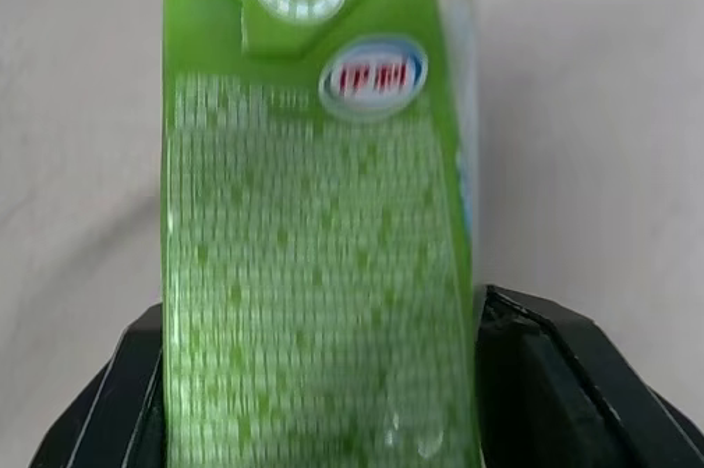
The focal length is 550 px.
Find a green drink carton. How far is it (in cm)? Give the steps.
Position in the image: (324, 450)
Edges: (163, 269), (470, 264)
Size in the image = √((470 - 163)² + (269 - 264)²) = 307 px
Real size ≈ 3.9 cm
Depth = focal length · real size / size in the image = 550 · 3.9 / 307 = 7.0 cm
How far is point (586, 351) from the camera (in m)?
0.068
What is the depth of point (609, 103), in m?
0.125
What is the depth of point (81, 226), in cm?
12.6
